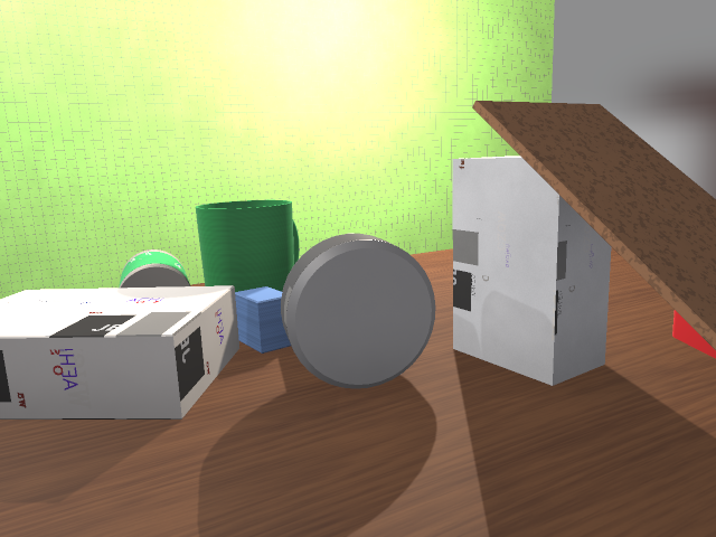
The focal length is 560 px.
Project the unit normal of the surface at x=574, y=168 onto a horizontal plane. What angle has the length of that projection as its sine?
38 deg
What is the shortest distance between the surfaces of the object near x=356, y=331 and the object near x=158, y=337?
4.3 centimetres
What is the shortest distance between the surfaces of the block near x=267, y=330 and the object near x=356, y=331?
4.8 centimetres
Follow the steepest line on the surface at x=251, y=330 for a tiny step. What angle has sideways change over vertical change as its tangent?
0 deg
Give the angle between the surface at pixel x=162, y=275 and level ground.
90 deg
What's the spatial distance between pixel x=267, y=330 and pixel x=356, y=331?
9.5 centimetres
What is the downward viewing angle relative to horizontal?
12 deg
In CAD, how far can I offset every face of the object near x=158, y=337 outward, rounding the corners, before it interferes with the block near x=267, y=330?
0.7 centimetres
